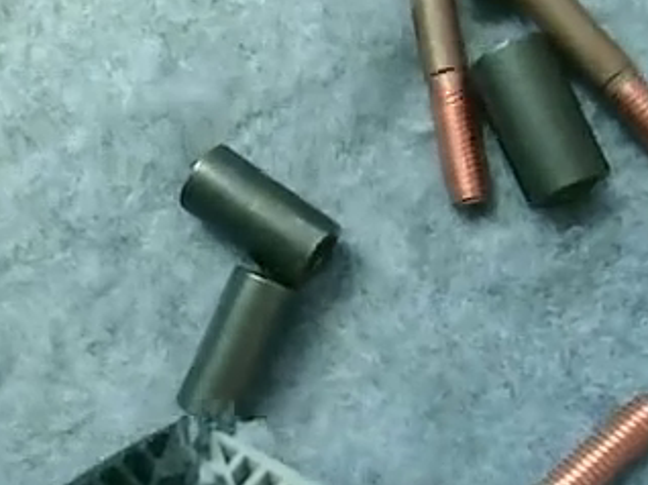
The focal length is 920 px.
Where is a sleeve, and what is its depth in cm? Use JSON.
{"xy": [247, 341], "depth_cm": 20.1}
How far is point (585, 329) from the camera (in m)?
0.198
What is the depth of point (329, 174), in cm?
21.5
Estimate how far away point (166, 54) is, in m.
0.227
